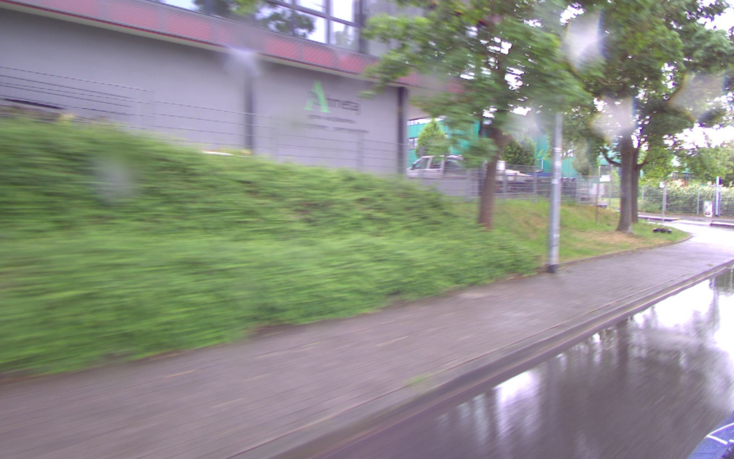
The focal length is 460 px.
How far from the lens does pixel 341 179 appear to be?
829 centimetres

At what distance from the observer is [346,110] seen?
47.3 ft

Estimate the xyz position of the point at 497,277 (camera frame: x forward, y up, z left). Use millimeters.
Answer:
(8053, -783, -2218)

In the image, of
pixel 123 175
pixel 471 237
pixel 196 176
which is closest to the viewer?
pixel 123 175

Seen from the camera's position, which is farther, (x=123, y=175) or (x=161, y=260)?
(x=123, y=175)

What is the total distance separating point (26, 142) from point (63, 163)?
0.42 meters

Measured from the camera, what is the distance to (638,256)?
38.7ft

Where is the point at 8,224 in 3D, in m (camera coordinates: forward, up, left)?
(4.49, 0.04, 3.58)

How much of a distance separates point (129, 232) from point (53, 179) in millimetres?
1204

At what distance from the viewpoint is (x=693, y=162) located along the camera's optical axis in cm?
2014

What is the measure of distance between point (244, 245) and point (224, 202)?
1.42m

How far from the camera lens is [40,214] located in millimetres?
4861

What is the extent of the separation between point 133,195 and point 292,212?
2215mm

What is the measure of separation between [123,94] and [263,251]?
738 centimetres

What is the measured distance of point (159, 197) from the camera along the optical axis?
19.0 feet

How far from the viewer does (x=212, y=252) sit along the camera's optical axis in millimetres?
4969

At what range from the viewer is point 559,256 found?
913 centimetres

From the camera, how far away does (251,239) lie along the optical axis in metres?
6.05

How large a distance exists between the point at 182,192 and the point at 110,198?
89 centimetres

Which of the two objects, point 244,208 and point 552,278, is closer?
point 244,208

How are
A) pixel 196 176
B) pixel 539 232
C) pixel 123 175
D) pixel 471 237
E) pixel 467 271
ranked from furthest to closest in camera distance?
1. pixel 539 232
2. pixel 471 237
3. pixel 467 271
4. pixel 196 176
5. pixel 123 175

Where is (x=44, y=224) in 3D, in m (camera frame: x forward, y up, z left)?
(4.77, 0.05, 3.41)

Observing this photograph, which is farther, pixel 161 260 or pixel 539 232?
pixel 539 232
